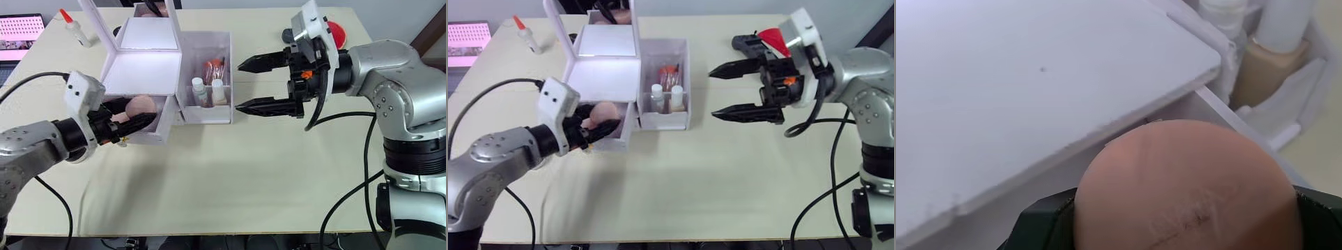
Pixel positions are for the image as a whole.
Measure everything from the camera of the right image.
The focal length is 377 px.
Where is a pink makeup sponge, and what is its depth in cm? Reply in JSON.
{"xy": [1186, 226], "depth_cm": 8.0}
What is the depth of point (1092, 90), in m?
0.124
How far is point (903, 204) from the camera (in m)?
0.095
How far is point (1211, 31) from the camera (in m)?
0.142
